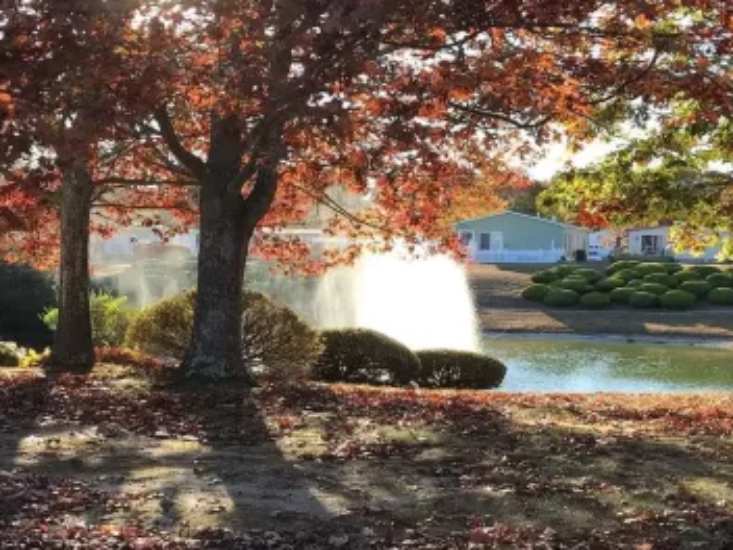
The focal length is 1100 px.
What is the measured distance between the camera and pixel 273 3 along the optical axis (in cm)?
746

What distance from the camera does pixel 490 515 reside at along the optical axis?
6109 millimetres

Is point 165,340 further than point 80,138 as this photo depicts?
Yes

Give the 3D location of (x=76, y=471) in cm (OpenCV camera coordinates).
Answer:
(-193, 131, 730)

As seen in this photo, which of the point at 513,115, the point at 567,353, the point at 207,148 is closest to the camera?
the point at 513,115

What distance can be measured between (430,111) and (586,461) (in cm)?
346

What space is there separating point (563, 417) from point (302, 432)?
2.72 metres

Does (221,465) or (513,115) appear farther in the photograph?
(513,115)

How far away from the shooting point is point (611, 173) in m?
12.3

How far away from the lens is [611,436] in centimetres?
898

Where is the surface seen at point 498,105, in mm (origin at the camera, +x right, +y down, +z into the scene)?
(1224, -1566, 10184)

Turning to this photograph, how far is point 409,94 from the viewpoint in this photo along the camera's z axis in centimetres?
927

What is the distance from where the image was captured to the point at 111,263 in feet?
170

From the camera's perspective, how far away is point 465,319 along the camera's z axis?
33589mm

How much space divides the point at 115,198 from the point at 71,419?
25.1 feet

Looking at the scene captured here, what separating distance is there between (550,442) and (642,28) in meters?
3.53

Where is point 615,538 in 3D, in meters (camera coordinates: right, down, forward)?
(1.30, 1.37, 5.68)

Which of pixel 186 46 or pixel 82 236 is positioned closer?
pixel 186 46

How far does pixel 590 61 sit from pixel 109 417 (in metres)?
5.28

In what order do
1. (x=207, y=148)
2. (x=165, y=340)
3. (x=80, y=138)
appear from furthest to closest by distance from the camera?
(x=165, y=340) > (x=207, y=148) > (x=80, y=138)

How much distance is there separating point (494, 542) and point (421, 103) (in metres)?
4.30

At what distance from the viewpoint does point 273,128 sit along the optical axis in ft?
31.7

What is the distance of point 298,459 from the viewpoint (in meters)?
7.82
